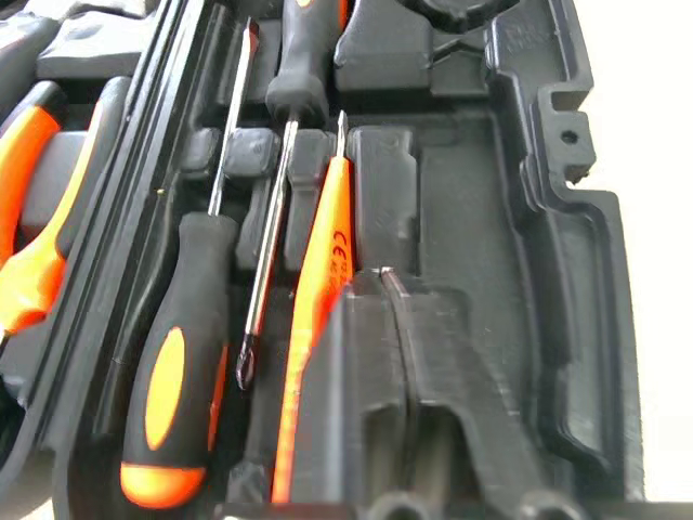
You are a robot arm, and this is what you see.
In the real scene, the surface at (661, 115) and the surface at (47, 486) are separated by 22.5 centimeters, point to point.
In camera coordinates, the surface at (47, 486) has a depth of 11.4 centimeters.
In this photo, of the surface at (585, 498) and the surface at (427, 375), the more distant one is the surface at (585, 498).
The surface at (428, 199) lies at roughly 14.7 centimeters from the camera.
